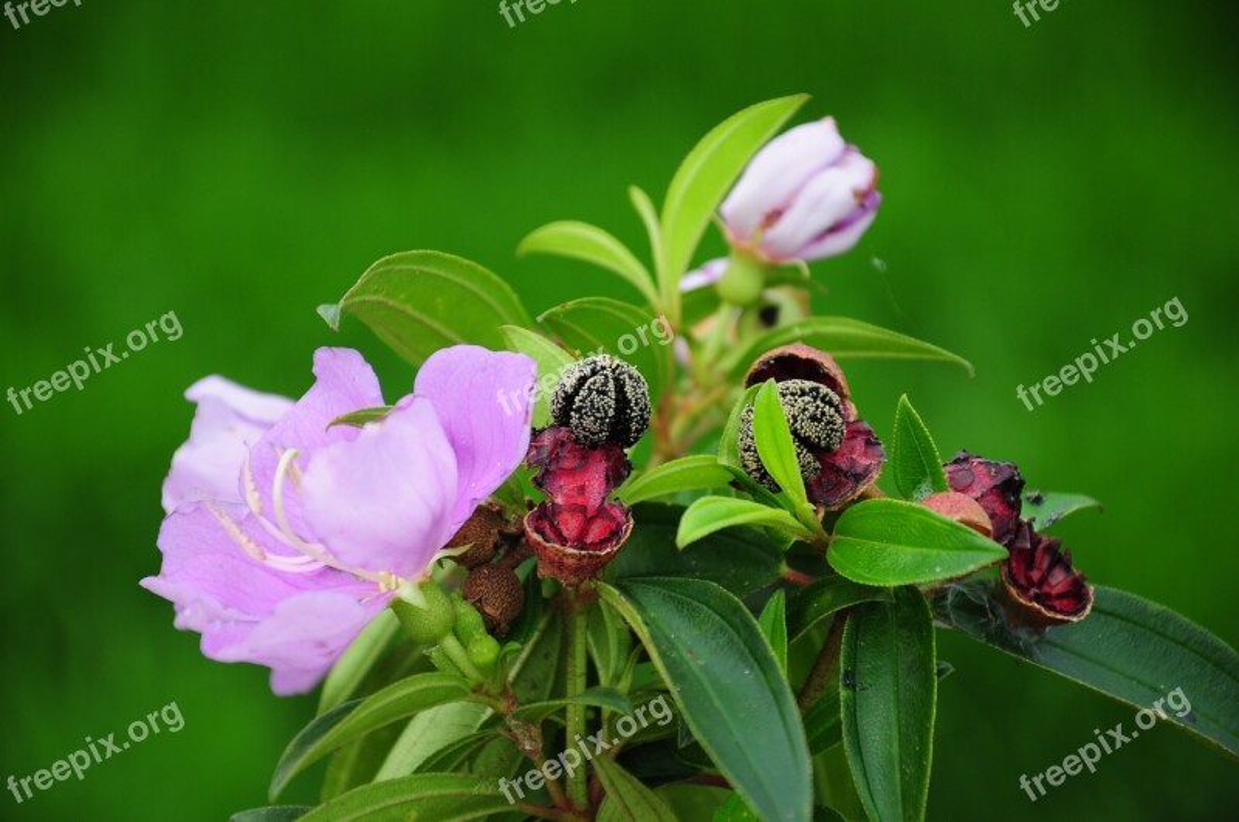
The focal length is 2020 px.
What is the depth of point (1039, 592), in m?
0.26
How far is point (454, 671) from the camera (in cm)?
25.9
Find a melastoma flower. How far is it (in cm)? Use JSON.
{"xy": [329, 503], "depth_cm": 23.9}
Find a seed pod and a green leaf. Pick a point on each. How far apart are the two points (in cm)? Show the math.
Seed pod: at (804, 428), depth ≈ 26.0 cm
Green leaf: at (844, 342), depth ≈ 31.8 cm
Difference in the image plane ≈ 1.7 cm
Depth difference = 31.8 − 26.0 = 5.8 cm
Straight-line distance = √(difference in the image plane² + depth difference²) = √(1.7² + 5.8²) = 6.0 cm
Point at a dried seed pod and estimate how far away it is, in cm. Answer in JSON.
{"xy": [1043, 581], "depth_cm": 26.3}
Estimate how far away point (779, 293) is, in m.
0.35
